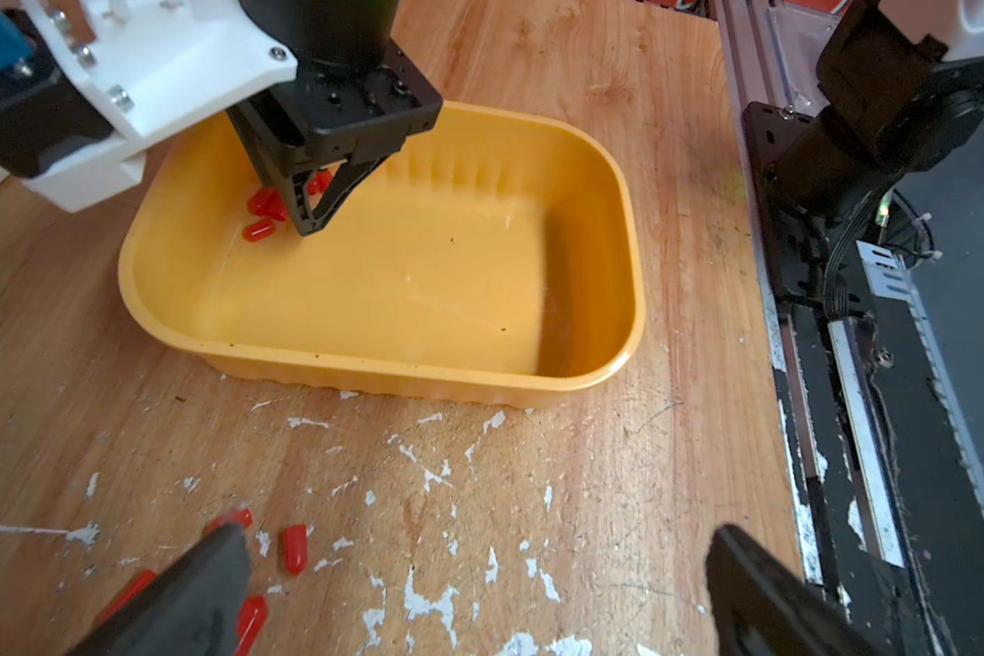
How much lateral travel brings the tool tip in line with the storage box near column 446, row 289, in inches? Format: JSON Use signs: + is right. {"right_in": -0.6}
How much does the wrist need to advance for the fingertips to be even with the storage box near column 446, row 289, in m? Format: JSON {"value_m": 0.198}
